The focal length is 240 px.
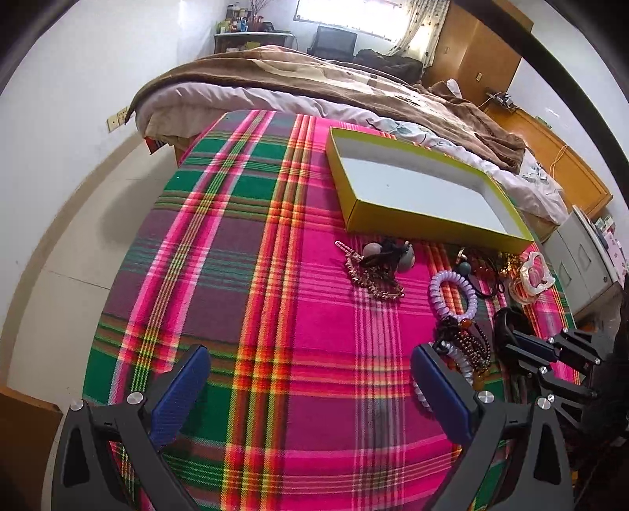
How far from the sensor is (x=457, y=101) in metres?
1.259

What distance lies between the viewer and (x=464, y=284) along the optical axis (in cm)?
18.6

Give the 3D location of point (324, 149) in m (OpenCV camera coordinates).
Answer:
(0.016, -0.160, 0.278)

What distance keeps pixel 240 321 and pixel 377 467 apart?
0.121 metres

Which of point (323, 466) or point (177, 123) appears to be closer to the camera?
point (323, 466)

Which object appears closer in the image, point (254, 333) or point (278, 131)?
point (254, 333)

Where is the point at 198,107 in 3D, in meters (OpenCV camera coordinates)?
(-0.317, -0.467, 0.500)

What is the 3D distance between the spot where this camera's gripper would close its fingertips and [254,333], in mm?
35

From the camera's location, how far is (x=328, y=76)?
785mm

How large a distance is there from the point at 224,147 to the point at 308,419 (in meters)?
0.284

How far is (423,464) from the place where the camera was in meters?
0.105

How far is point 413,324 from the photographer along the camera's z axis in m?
0.161

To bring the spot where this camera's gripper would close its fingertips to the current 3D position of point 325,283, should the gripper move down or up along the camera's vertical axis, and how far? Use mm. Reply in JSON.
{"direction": "up", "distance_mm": 29}

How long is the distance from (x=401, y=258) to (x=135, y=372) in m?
0.185

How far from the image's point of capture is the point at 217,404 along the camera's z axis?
4.34 inches

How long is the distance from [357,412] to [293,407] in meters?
0.037

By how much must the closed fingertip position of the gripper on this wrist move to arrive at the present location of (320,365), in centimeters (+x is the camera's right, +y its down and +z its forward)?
(0.6, 1.8, 0.4)

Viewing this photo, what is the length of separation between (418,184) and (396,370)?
0.233 metres

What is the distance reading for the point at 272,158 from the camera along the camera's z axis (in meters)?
0.245

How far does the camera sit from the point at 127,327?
0.119m

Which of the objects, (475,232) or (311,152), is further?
(311,152)

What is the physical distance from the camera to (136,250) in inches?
5.91

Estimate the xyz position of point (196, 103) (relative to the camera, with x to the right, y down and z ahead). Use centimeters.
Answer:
(-31.9, -47.4, 48.5)

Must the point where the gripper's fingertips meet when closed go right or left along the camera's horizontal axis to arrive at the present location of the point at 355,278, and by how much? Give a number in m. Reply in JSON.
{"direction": "right", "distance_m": 0.032}

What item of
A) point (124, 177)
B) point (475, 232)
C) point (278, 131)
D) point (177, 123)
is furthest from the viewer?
point (124, 177)

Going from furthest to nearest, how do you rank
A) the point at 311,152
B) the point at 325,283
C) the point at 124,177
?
the point at 124,177
the point at 311,152
the point at 325,283

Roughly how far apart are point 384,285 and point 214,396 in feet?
0.443
